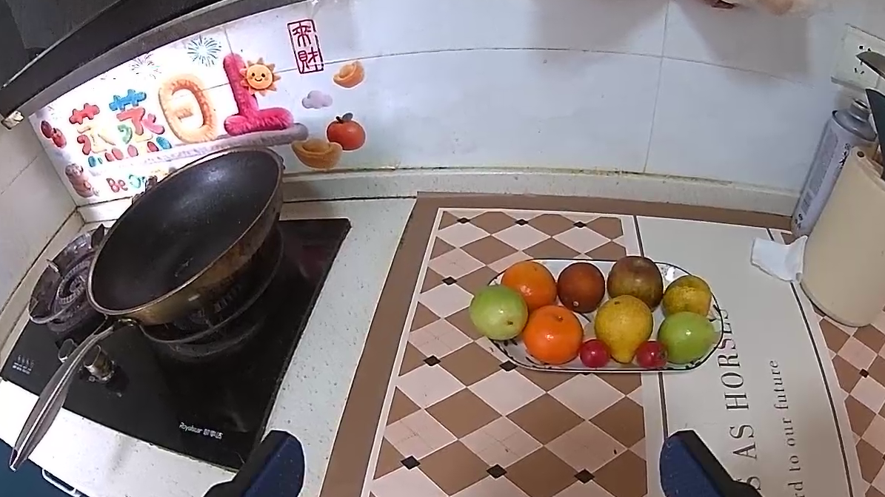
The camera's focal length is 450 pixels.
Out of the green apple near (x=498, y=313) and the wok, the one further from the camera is the wok.
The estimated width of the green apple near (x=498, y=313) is 6 centimetres.
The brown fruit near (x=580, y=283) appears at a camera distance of 48 centimetres.
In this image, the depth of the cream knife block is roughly 40 centimetres.
